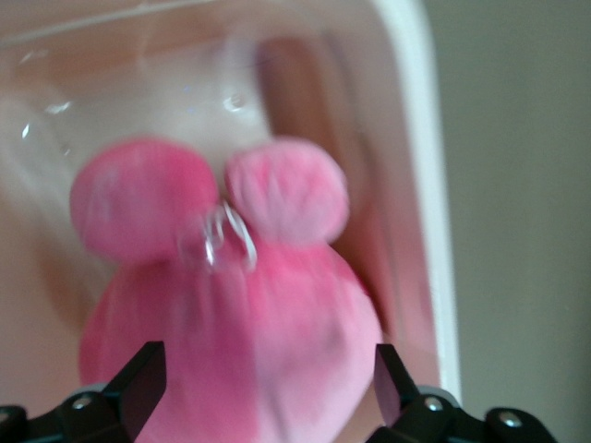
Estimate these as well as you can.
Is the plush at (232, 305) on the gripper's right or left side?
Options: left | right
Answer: left
